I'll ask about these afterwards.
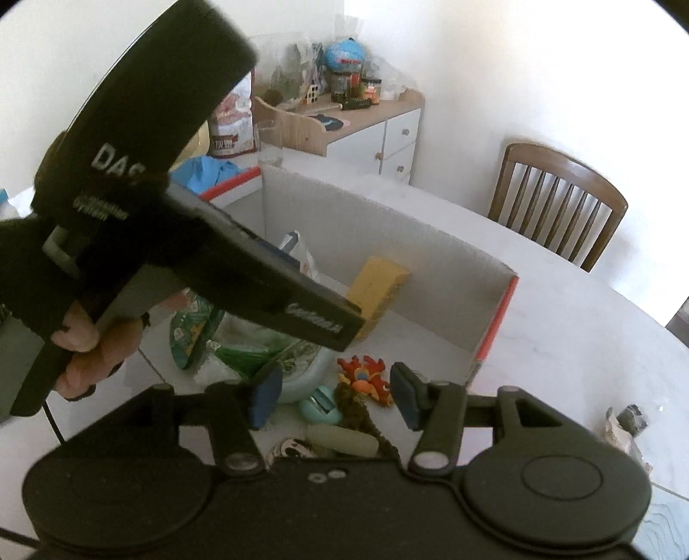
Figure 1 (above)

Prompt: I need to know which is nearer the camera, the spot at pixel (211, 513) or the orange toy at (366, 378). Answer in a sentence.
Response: That's the spot at pixel (211, 513).

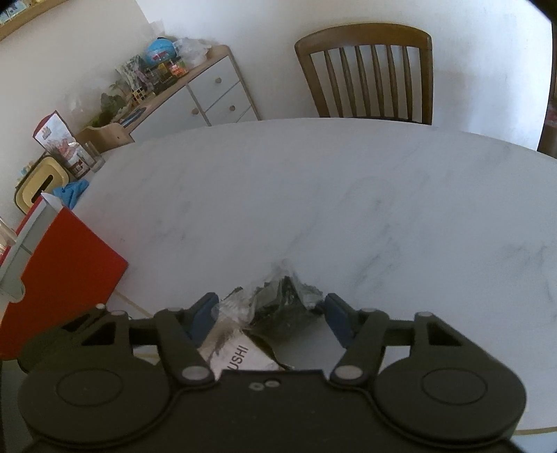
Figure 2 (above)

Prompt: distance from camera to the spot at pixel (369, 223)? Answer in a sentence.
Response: The spot at pixel (369, 223) sits about 20 cm away.

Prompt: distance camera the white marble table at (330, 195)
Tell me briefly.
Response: Around 23 cm.

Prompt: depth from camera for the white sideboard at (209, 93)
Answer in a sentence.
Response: I'd say 82 cm.

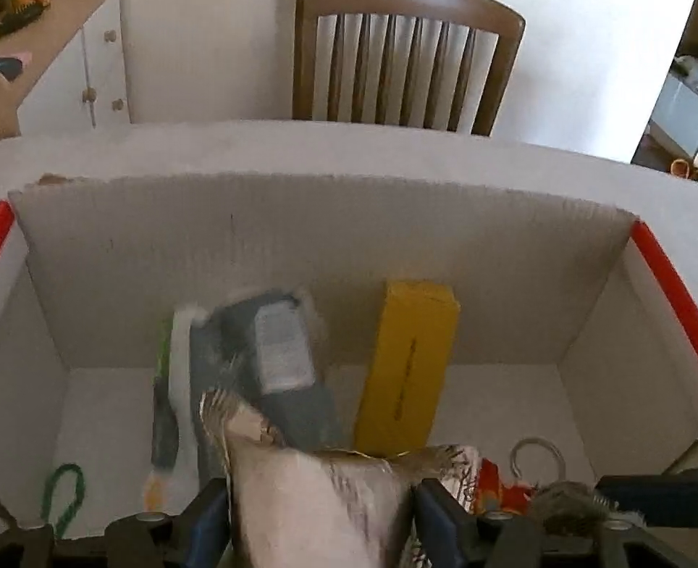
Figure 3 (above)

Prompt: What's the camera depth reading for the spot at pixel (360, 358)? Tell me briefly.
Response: Depth: 27 cm.

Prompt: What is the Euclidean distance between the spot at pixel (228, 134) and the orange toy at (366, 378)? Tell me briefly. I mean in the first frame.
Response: About 54 cm, straight-line.

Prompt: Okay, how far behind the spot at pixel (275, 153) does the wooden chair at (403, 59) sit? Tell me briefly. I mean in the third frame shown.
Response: 60 cm.

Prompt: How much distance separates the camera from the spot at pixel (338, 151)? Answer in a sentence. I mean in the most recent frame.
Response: That's 43 cm.

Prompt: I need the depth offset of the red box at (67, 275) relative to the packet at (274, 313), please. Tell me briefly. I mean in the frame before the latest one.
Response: Roughly 7 cm farther from the camera.

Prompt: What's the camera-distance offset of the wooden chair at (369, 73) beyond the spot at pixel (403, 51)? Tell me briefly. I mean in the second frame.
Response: Roughly 13 cm farther from the camera.

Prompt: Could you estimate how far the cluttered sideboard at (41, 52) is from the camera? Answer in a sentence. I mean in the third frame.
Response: I'd estimate 52 cm.

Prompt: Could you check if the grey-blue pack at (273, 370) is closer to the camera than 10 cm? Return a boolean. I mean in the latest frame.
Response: false

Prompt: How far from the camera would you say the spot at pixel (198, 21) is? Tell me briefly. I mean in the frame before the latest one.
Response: Close to 75 cm.

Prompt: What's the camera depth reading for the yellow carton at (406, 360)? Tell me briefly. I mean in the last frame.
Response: Looks like 21 cm.

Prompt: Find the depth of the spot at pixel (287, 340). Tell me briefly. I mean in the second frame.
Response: Roughly 16 cm.

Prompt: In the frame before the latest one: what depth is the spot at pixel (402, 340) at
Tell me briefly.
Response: Looks like 8 cm.

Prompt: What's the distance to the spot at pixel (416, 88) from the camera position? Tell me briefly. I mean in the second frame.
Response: 65 cm from the camera.

